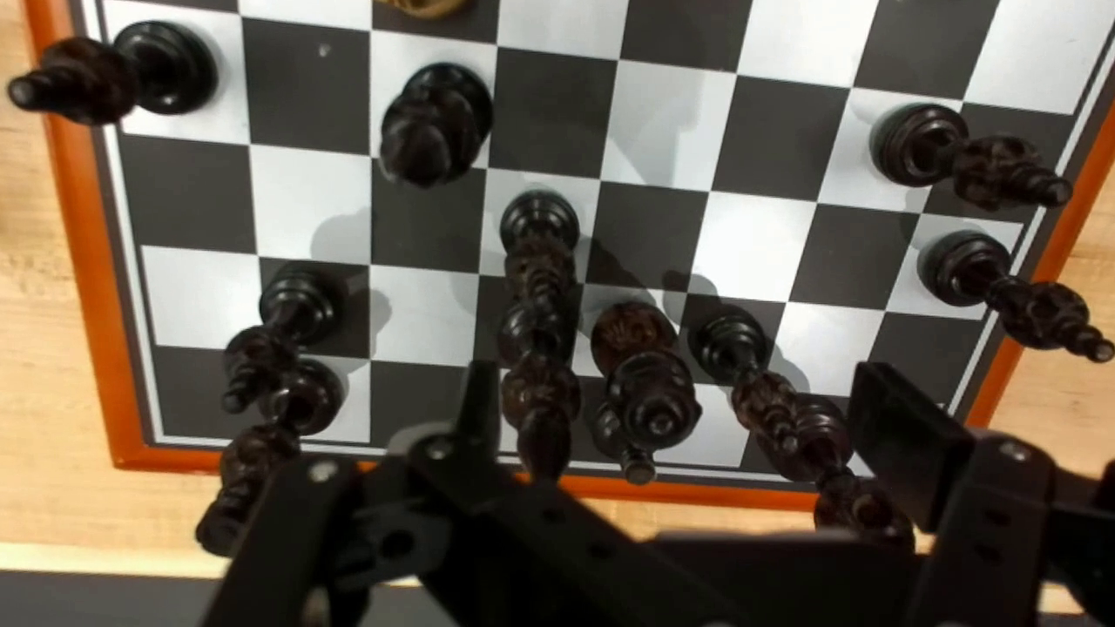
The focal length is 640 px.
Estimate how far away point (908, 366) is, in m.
0.260
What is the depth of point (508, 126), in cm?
21.5
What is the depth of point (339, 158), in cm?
21.7
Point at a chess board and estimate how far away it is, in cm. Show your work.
Position in the image: (691, 110)
Endpoints: (70, 235), (1075, 235)
Apparent size = 1075 - 70 = 1005 px
Real size: about 36.9 cm
Depth = focal length * real size / apparent size = 640 * 36.9 / 1005 = 23.5 cm
